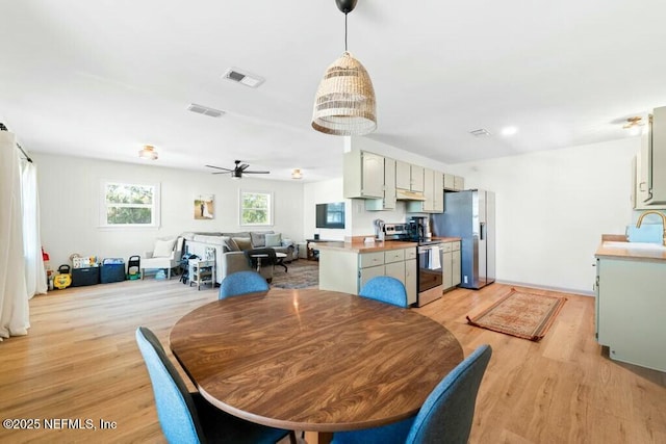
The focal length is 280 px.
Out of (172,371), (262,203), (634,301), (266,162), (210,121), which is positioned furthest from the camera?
(262,203)

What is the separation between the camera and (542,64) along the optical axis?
2193mm

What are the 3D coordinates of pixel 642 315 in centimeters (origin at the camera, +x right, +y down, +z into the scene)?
(257, 78, 229)

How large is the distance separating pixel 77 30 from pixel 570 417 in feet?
13.3

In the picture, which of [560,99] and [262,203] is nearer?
[560,99]

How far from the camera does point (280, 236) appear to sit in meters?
8.08

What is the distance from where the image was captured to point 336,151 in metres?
5.10

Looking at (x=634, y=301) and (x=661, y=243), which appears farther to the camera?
(x=661, y=243)

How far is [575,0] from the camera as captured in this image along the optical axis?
5.13 ft

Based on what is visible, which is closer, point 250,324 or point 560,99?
point 250,324

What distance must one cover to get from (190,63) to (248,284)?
71.0 inches

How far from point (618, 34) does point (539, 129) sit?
6.64 ft

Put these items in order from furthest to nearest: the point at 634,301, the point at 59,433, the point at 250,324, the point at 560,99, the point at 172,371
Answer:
the point at 560,99 > the point at 634,301 > the point at 59,433 > the point at 250,324 > the point at 172,371

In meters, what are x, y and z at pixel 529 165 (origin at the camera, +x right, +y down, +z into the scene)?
(3.51, -1.01, 4.95)

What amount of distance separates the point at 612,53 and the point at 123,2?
10.8 ft

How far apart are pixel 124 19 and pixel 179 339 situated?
1937 mm

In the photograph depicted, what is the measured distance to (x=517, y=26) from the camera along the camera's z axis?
69.6 inches

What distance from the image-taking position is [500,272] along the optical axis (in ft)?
17.4

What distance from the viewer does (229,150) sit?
4875 mm

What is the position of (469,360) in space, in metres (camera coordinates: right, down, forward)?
(0.38, 0.38, 0.76)

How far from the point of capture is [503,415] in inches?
69.6

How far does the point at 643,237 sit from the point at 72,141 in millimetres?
8215

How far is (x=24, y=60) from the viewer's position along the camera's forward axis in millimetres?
2166
